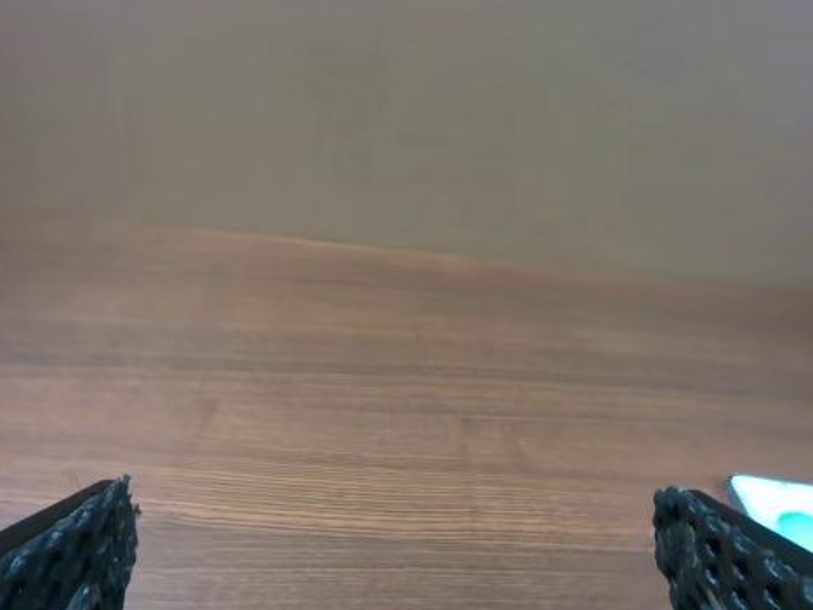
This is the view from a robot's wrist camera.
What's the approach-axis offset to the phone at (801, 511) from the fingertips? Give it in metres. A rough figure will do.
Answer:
Roughly 0.18 metres
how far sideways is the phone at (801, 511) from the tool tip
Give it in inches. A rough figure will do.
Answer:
Right 9 inches
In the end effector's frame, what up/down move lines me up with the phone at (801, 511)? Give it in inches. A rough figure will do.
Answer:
Down 7 inches
